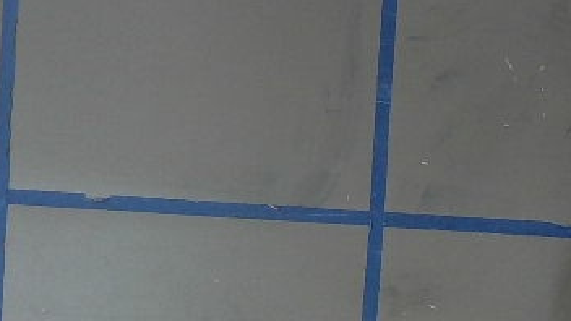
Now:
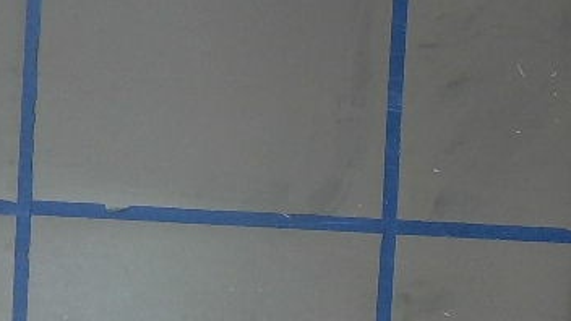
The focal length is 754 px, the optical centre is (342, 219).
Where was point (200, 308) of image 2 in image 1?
[183, 301]
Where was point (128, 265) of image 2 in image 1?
[110, 256]
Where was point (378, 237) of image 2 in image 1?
[366, 229]
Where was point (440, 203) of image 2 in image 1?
[428, 196]
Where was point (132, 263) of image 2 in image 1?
[113, 254]
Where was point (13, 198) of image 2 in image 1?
out of view
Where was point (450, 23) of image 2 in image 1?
[439, 15]
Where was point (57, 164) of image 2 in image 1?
[35, 152]
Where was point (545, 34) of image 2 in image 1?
[534, 29]
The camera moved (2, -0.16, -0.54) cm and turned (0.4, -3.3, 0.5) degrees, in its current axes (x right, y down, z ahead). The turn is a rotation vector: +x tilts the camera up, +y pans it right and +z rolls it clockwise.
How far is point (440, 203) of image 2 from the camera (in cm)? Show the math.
Match in image 1: (428, 196)
Lens distortion: small
With the camera's turn undone = (428, 196) rotated by (-0.4, 3.3, -0.5) degrees = (472, 200)
Disparity in x = 472 - 440 = 32 px
Pixels from centre = 472 - 342 = 130 px
Depth = (focal length · move right - pixels from centre · move ahead) / disparity = (754 · 2 - 130 · (-0.54)) / 32 = (1508 - (-70.2)) / 32 = 1578.2 / 32 = 49.3 cm
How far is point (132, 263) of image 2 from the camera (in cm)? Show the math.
Match in image 1: (113, 254)
Lens distortion: small
With the camera's turn undone = (113, 254) rotated by (-0.4, 3.3, -0.5) degrees = (160, 260)
Disparity in x = 160 - 132 = 28 px
Pixels from centre = 160 - 342 = -182 px
Depth = (focal length · move right - pixels from centre · move ahead) / disparity = (754 · 2 - (-182) · (-0.54)) / 28 = (1508 - 98.28) / 28 = 1409.72 / 28 = 50.3 cm
